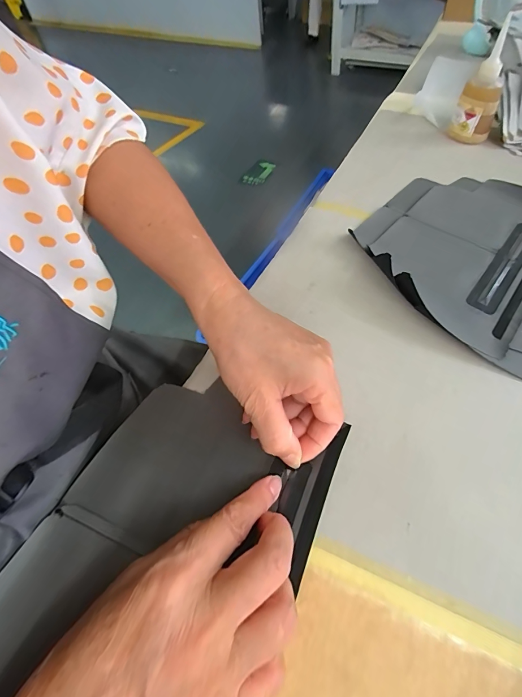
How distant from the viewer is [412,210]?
418 mm

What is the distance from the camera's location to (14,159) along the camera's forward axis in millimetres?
208

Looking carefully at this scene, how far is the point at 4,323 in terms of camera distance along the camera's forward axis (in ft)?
0.666

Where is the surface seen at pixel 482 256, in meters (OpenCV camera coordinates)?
(0.258, -0.108, 0.371)

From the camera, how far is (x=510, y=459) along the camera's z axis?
0.261 metres

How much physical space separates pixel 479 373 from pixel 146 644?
28.7 centimetres

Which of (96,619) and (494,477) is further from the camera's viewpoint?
(494,477)

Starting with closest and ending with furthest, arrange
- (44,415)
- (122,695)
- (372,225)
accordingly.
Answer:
1. (122,695)
2. (44,415)
3. (372,225)

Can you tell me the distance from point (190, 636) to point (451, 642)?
14.4cm

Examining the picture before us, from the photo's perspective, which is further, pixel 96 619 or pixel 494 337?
pixel 494 337

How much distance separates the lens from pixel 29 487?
0.888 feet

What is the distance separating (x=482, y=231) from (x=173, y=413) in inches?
15.67

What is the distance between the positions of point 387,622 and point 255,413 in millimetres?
139

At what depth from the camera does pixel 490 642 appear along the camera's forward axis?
20.8 centimetres

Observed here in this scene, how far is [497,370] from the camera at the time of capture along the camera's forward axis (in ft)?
0.970

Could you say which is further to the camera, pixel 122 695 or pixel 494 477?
pixel 494 477

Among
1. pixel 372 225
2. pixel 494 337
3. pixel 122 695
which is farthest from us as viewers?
pixel 372 225

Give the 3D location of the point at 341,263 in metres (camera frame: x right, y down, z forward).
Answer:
(0.095, -0.100, 0.386)

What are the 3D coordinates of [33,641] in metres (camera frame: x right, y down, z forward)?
(-0.128, 0.165, 0.252)

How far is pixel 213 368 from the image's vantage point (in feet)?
1.045

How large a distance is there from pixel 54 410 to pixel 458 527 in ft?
0.857

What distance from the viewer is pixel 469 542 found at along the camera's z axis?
23.7cm

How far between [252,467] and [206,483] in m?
0.033
